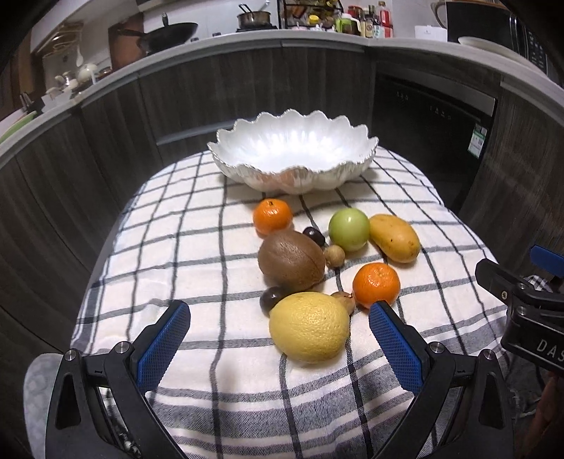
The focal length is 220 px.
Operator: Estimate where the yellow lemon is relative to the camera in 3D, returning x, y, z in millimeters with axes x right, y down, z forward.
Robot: (20, 57, 133)
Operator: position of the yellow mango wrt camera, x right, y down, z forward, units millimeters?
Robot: (126, -2, 212)
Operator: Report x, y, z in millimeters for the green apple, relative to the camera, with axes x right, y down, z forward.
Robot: (73, -11, 219)
